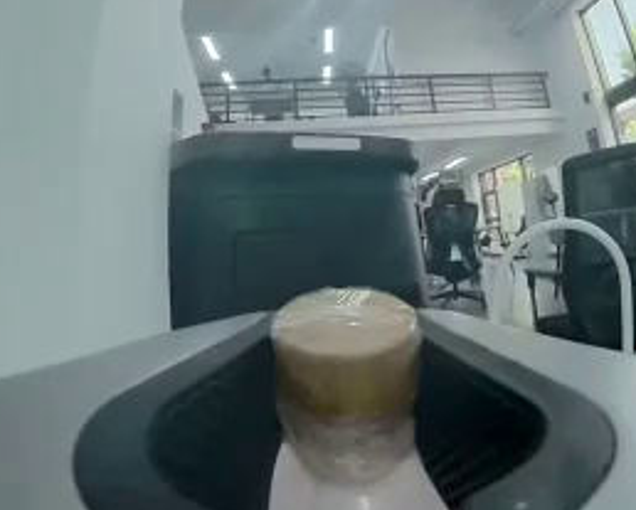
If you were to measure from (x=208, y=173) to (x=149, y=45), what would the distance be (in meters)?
0.23

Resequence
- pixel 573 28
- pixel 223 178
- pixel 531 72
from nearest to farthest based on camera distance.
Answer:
pixel 223 178 < pixel 573 28 < pixel 531 72

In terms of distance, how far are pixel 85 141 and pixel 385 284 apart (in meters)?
0.56

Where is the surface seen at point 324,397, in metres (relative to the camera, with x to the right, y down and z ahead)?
(0.001, 0.036, 0.098)

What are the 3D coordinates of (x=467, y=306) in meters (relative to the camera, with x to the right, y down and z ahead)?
(1.449, 0.562, 3.643)

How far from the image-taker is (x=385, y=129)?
638.4cm

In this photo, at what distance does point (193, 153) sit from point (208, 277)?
205 mm

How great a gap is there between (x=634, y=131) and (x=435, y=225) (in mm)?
4729

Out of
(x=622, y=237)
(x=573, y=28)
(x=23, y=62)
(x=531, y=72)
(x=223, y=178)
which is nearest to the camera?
(x=23, y=62)

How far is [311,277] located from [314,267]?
18 millimetres

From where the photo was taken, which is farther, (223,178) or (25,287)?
(223,178)

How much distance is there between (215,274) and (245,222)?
0.325 feet

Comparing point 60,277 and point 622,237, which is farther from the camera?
point 622,237

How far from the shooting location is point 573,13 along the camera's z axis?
502.1cm

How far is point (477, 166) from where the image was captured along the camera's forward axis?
303.68 inches

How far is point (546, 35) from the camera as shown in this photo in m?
5.87

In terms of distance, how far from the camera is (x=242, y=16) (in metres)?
6.31

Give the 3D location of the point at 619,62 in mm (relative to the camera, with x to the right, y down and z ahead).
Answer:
(5324, -2986, 4672)

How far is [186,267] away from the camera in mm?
632

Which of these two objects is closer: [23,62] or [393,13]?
[23,62]

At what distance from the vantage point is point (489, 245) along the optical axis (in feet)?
24.96

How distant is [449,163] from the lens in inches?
301.86

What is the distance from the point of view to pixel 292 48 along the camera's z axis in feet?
22.51
